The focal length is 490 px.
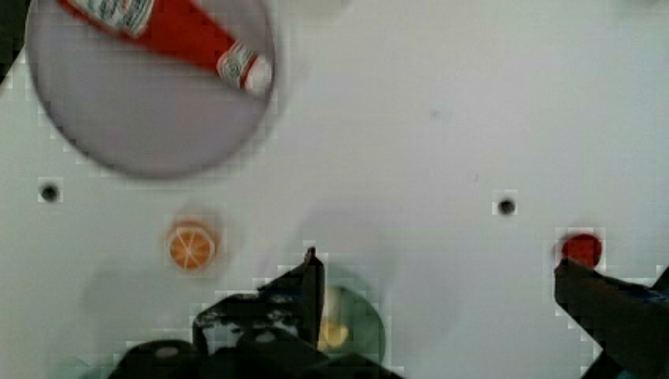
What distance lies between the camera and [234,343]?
104mm

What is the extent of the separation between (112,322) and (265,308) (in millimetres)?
448

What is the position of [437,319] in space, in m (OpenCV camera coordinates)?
(0.097, 0.137, 0.492)

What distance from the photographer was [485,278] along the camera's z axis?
493 mm

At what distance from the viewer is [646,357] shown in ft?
0.40

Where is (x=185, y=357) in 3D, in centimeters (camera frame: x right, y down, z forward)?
(-3.0, 3.3, 9.3)

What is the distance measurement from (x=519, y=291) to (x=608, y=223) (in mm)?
112

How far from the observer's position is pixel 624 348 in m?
0.13

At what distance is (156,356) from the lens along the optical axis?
9.4 centimetres

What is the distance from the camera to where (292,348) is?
0.320 ft

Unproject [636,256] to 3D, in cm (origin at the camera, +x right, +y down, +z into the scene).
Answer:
(29.7, 7.3, 49.2)

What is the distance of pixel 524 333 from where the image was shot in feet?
1.61

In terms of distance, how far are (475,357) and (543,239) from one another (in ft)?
0.45

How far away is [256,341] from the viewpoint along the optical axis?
9.9 centimetres

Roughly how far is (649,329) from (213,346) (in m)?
0.10

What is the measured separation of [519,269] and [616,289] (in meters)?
0.38

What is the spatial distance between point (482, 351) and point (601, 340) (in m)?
0.38

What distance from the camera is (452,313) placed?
492mm
